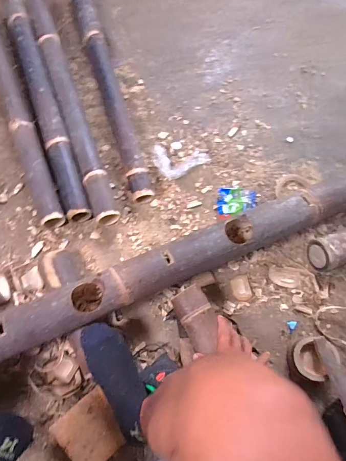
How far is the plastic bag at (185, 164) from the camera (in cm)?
80.8
